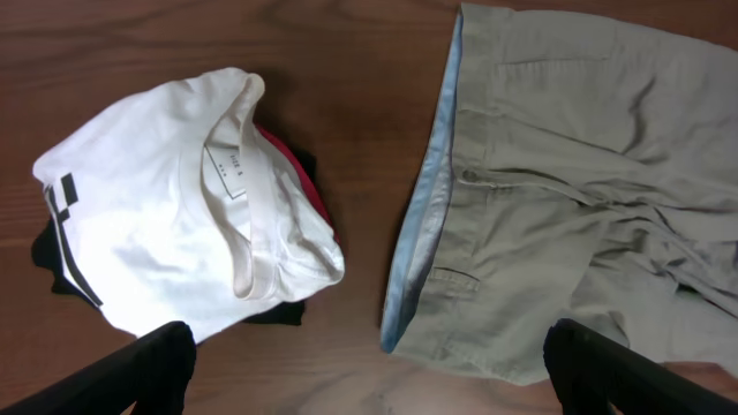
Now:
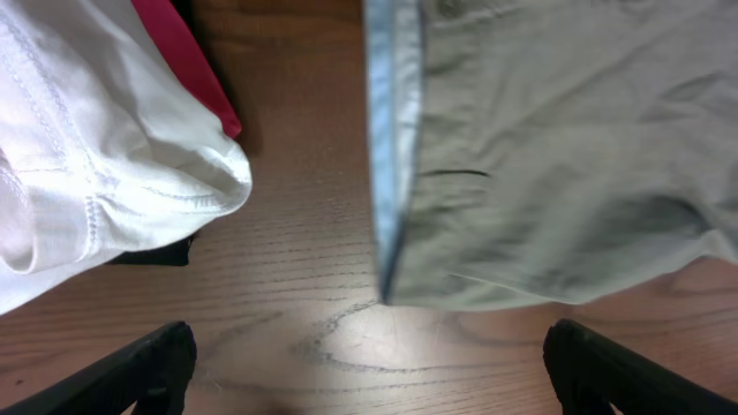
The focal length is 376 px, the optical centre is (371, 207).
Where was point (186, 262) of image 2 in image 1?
[299, 324]
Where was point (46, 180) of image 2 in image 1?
[262, 254]
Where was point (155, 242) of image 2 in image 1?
[294, 297]
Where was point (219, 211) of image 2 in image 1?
[329, 281]
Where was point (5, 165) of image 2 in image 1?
[249, 246]
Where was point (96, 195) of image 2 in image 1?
[278, 263]
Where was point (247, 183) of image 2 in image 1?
[341, 270]
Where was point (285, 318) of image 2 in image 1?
[358, 375]
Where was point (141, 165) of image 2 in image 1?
[300, 248]
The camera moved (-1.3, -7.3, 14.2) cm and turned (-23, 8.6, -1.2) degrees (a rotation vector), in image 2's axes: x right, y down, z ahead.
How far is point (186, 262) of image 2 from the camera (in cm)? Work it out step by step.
Same point in image 1: (299, 324)
Lens distortion: small
Without the rotation = (299, 324) rotated by (23, -8.6, 1.2) degrees = (241, 168)
Parallax in y = 168 - 262 = -94 px
Pixels from centre = 168 - 207 = -39 px
Depth = (focal length * move down - pixels from centre * move ahead) / parallax = (376 * (-7.3) - (-39) * 14.2) / (-94) = (-2744.8 - (-553.8)) / (-94) = -2191 / (-94) = 23.3 cm
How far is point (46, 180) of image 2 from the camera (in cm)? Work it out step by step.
Same point in image 1: (262, 254)
Lens distortion: small
Without the rotation = (262, 254) rotated by (23, -8.6, 1.2) degrees = (192, 95)
Parallax in x = 192 - 46 = 146 px
Pixels from centre = 192 - 371 = -179 px
Depth = (focal length * move right - pixels from centre * move ahead) / parallax = (376 * (-1.3) - (-179) * 14.2) / 146 = (-488.8 - (-2541.8)) / 146 = 2053 / 146 = 14.1 cm
